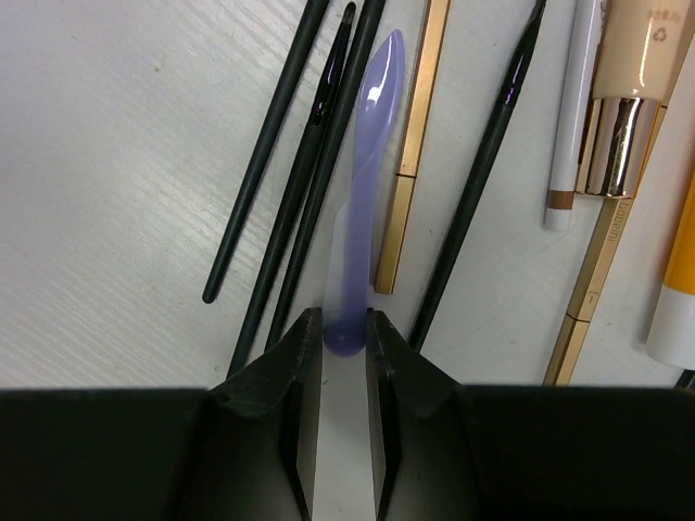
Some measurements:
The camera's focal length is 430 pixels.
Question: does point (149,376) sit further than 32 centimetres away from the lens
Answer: No

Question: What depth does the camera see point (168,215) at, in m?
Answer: The camera is 0.139 metres from point (168,215).

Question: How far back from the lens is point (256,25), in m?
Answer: That's 0.125 metres.

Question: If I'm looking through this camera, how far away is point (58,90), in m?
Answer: About 0.128 metres.

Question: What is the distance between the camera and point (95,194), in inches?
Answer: Point (95,194) sits about 5.4 inches away.

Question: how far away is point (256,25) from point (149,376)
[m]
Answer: The distance is about 0.124 metres.

